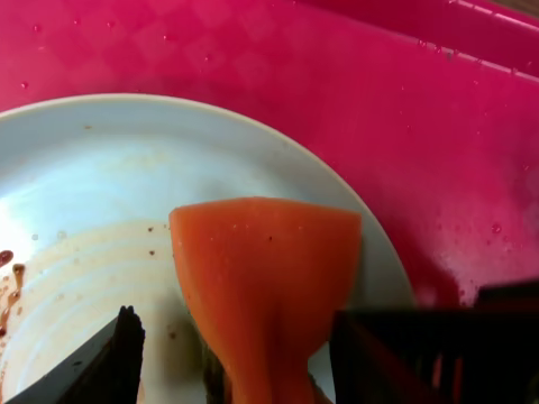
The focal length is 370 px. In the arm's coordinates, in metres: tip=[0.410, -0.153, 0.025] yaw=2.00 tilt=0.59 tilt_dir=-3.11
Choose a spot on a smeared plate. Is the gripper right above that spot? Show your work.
Smeared plate: pixel (49, 183)
Spot straight below the gripper: (232, 332)
Error right in the picture ≈ -0.053 m
Error up in the picture ≈ 0.041 m
Picture right, in the arm's axes = (cos(yaw), sin(yaw)) = (cos(2.00), sin(2.00)) = (-0.416, 0.909)
Picture up, in the arm's axes = (-sin(yaw), cos(yaw)) = (-0.909, -0.416)
Move = error right × picture right + error up × picture up = -0.053 × (-0.416, 0.909) + 0.041 × (-0.909, -0.416) = (-0.015, -0.065) m
New position = tip + move = (0.410, -0.153) + (-0.015, -0.065) = (0.395, -0.218) m
Length of the move = √((-0.015)² + (-0.065)²) = 0.067 m
Lined up (within 0.02 m)? 0.067 ≥ 0.02, so no
